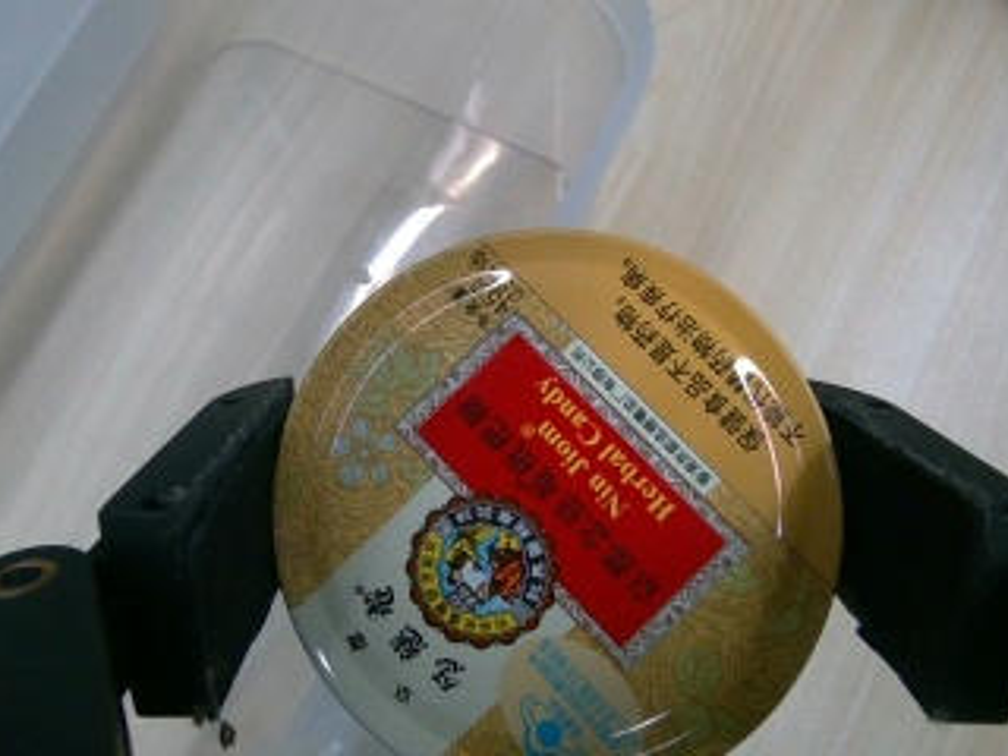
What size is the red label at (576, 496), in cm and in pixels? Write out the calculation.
Physical size ≈ 3.5 cm
Edges: (463, 383), (675, 595)
Apparent size = √((675 − 463)² + (595 − 383)²) = 300 px
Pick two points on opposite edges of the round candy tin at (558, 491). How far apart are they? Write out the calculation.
Physical size ≈ 6.6 cm
Edges: (278, 497), (835, 487)
Apparent size = √((835 − 278)² + (497 − 487)²) = 557 px
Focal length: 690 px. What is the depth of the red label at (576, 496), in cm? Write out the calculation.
Depth = focal length × physical size / apparent size = 690 × 3.5 / 300 = 8.1 cm
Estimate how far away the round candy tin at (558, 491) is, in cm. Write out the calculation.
Depth = focal length × physical size / apparent size = 690 × 6.6 / 557 = 8.2 cm
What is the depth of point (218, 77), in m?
0.28
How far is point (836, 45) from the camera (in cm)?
26.0
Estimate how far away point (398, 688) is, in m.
0.08
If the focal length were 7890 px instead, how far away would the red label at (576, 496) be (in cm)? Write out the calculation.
Depth = focal length × physical size / apparent size = 7890 × 3.5 / 300 = 92.0 cm
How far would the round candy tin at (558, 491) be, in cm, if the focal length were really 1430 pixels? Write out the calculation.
Depth = focal length × physical size / apparent size = 1430 × 6.6 / 557 = 16.9 cm
